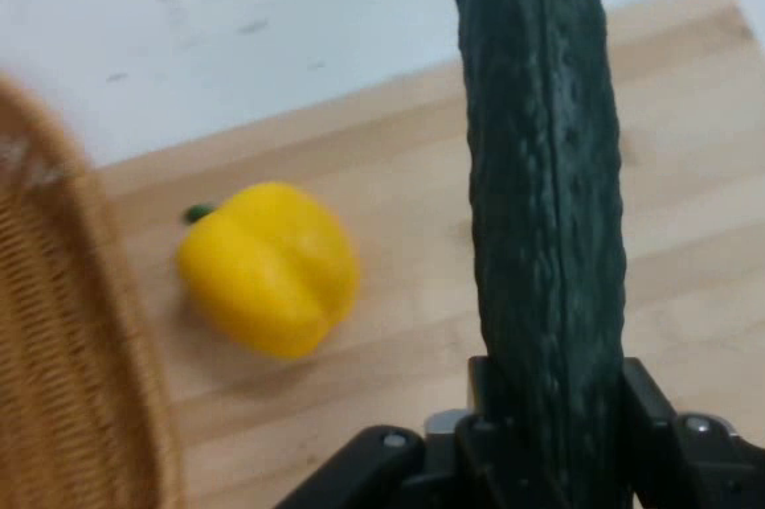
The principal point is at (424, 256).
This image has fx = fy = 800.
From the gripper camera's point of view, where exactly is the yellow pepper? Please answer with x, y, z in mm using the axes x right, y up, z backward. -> [-68, -12, -353]
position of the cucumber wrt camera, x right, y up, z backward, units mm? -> [24, 10, -154]
